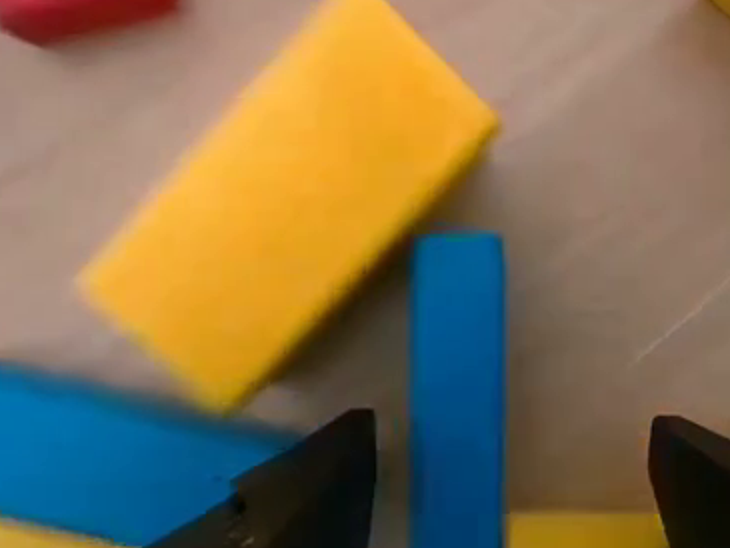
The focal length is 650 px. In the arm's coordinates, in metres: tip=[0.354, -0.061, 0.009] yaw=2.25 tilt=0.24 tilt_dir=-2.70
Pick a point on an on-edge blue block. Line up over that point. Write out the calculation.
On-edge blue block: pixel (461, 431)
Spot straight below the gripper: (511, 449)
Offset right in the image ≈ -0.010 m
Offset up in the image ≈ 0.005 m
Image right, in the arm's axes = (cos(yaw), sin(yaw)) = (cos(2.25), sin(2.25)) = (-0.628, 0.778)
Image up, in the arm's axes = (-sin(yaw), cos(yaw)) = (-0.778, -0.628)
Move = offset right * image right + offset up * image up = -0.010 * (-0.628, 0.778) + 0.005 * (-0.778, -0.628) = (0.002, -0.011) m
New position = tip + move = (0.354, -0.061) + (0.002, -0.011) = (0.356, -0.072) m
Length of the move = sqrt(0.002^2 + (-0.011)^2) = 0.011 m
Lined up already (within 0.02 m)? 0.011 < 0.02, so yes
